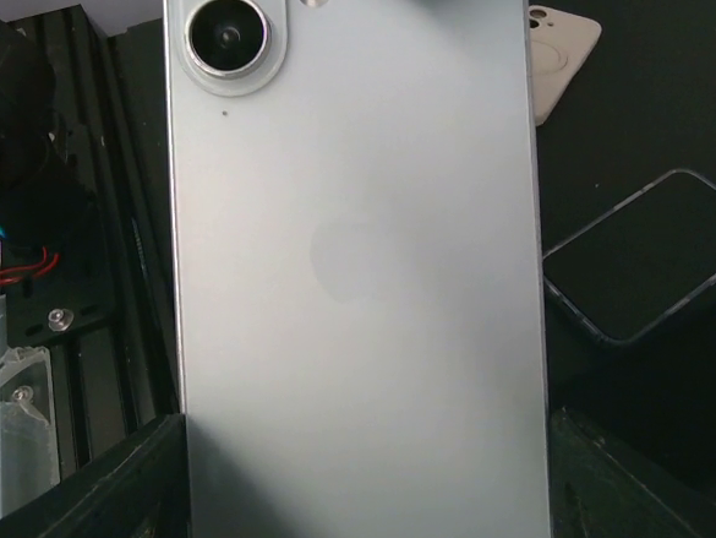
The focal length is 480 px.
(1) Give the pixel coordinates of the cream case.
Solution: [564, 39]
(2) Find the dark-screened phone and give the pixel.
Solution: [650, 272]
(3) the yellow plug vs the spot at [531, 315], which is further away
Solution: I don't see the yellow plug anywhere in the frame.
